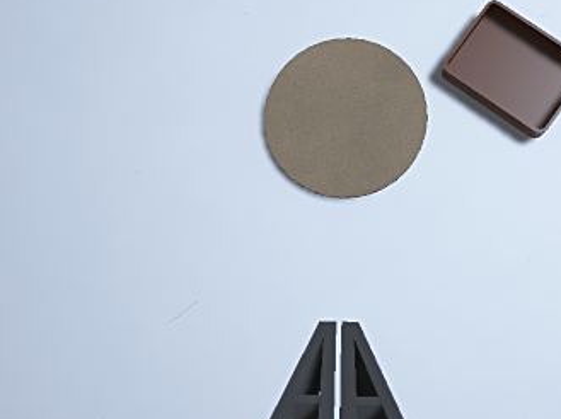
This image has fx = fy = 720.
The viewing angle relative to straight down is 10°.
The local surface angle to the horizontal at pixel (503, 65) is 0°.
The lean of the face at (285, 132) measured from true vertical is 90°.
